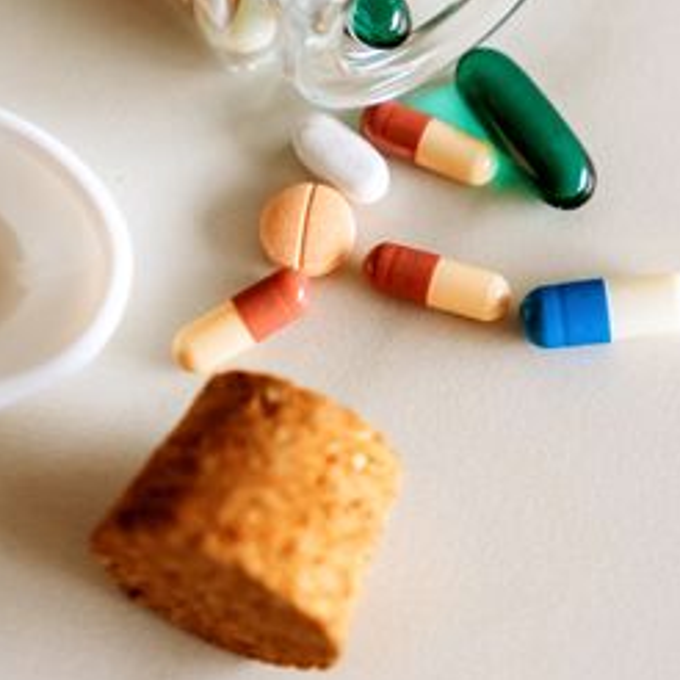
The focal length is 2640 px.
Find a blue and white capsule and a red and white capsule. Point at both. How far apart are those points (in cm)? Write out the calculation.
Blue and white capsule: at (609, 310), depth ≈ 30.1 cm
Red and white capsule: at (438, 283), depth ≈ 30.0 cm
Gap across the image ≈ 2.0 cm
Depth gap = 30.1 − 30.0 = 0.1 cm
Total distance = √(gap across the image² + depth gap²) = √(2.0² + 0.1²) = 2.0 cm
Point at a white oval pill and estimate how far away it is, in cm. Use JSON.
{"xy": [341, 158], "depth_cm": 30.4}
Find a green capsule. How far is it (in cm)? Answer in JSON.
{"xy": [526, 128], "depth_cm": 30.6}
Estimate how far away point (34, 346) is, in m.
0.291
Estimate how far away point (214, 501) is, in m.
0.270
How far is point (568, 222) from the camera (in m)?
0.309
